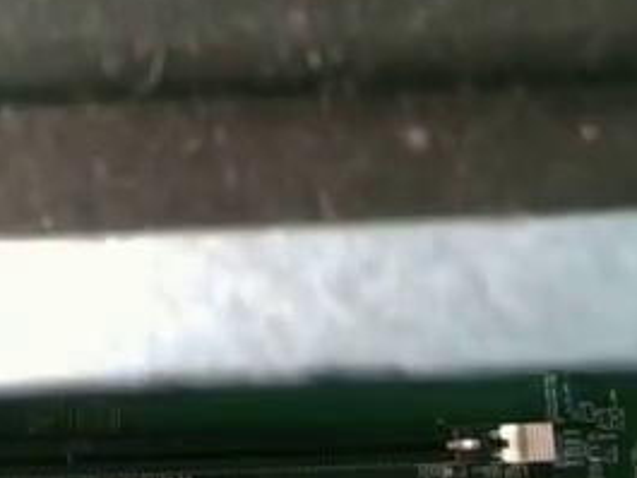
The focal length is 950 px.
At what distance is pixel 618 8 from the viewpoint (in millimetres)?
35

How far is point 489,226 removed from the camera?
0.113 feet

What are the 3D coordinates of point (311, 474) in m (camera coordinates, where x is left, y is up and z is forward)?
(0.002, -0.043, 0.176)

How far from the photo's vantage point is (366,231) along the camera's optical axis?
0.111ft

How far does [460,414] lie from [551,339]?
0.502 ft

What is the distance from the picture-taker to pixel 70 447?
6.74 inches

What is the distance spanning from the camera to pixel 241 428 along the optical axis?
17.7cm

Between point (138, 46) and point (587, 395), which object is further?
point (587, 395)

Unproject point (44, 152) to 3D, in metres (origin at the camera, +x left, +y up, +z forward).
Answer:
(0.010, 0.003, 0.032)

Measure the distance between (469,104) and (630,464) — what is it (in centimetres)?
16.8

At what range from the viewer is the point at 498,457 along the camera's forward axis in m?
0.175

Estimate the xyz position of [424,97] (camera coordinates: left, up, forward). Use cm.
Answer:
(-0.4, 0.5, 3.5)

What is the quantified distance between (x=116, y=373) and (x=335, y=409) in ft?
0.495

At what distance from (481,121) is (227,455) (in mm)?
149

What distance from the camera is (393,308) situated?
3.4cm

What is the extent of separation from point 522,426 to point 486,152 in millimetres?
140

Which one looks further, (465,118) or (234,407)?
(234,407)

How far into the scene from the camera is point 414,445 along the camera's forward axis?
180mm

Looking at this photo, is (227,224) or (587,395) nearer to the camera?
(227,224)

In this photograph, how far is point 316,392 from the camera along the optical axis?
18.0 centimetres
